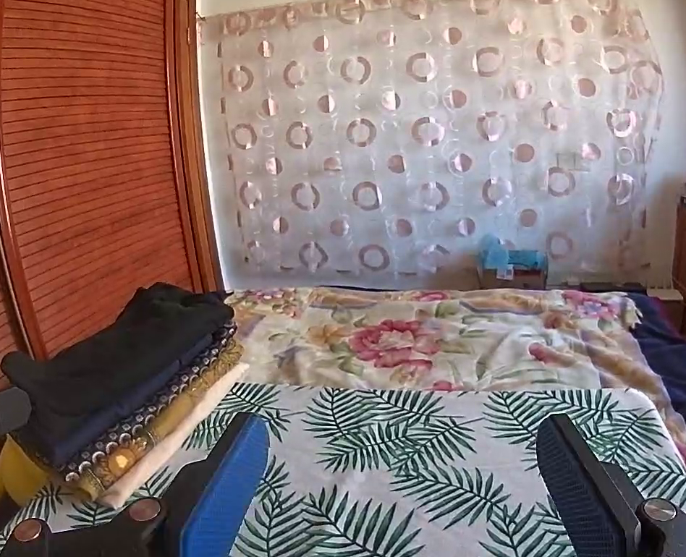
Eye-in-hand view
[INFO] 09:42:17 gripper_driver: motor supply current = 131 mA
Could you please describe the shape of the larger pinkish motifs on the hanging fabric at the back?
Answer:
They are ring-shaped, like circles with open centres.
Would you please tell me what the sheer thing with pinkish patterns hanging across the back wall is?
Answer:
It is a sheer curtain.
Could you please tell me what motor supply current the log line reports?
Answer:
131 mA
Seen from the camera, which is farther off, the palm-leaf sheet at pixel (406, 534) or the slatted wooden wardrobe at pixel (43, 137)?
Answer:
The more distant is the slatted wooden wardrobe.
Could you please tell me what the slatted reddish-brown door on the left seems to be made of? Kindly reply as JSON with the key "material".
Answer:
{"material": "wood"}
